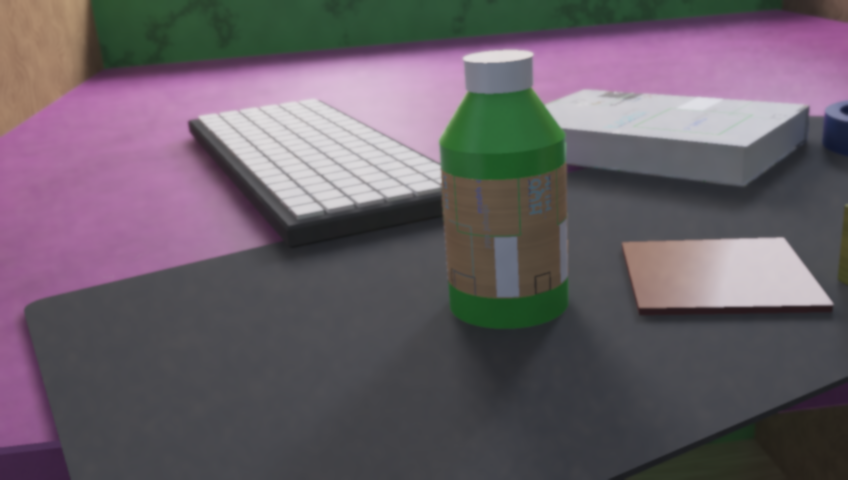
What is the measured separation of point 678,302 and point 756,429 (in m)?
1.37

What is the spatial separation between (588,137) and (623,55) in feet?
1.63

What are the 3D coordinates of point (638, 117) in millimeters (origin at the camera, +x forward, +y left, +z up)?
(641, -156, 89)

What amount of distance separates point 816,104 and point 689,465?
978 mm

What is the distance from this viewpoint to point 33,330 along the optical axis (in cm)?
43.0

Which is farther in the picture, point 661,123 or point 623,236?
point 661,123

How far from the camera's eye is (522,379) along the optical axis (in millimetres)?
351

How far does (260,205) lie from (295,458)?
0.28 m

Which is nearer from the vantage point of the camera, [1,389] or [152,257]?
[1,389]

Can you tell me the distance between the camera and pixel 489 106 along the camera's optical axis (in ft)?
1.22

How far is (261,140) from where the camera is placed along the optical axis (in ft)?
2.30

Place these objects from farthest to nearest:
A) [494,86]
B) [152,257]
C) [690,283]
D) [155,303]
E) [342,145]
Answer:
1. [342,145]
2. [152,257]
3. [155,303]
4. [690,283]
5. [494,86]

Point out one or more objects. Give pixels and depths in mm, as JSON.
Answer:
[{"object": "keyboard", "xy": [320, 170], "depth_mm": 604}, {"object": "tile", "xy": [721, 278], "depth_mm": 419}]

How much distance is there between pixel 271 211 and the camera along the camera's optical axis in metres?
0.54

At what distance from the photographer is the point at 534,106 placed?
0.38m

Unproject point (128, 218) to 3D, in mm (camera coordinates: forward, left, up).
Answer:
(600, 201, 15)

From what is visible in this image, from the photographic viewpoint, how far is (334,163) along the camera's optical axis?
619mm

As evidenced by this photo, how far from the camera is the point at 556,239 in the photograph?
1.277 feet
